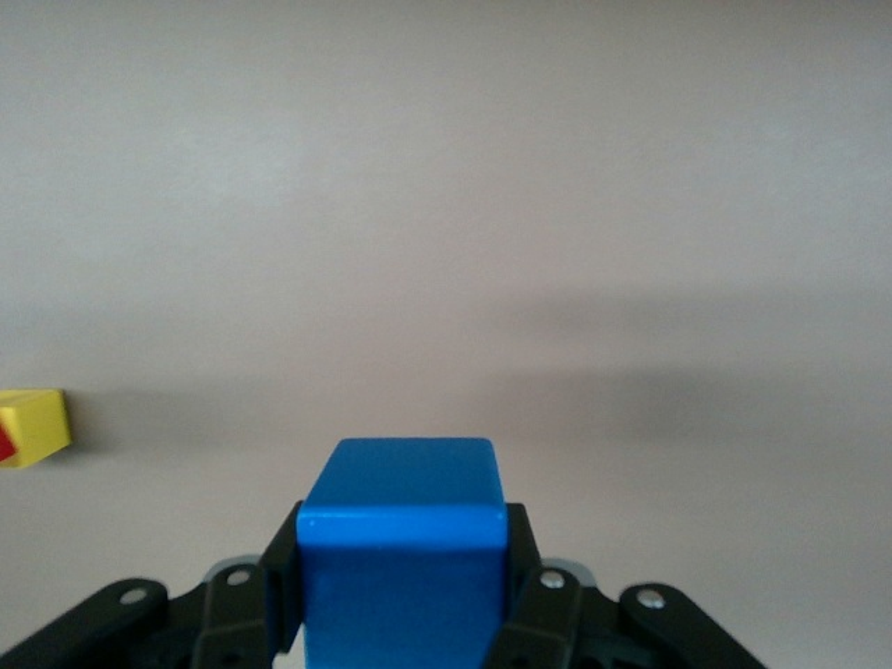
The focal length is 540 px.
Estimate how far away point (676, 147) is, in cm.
38.8
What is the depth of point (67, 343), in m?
0.432
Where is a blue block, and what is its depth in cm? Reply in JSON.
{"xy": [400, 551], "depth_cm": 12.7}
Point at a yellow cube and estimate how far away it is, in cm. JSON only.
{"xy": [35, 425], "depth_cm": 41.6}
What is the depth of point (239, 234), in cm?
41.0
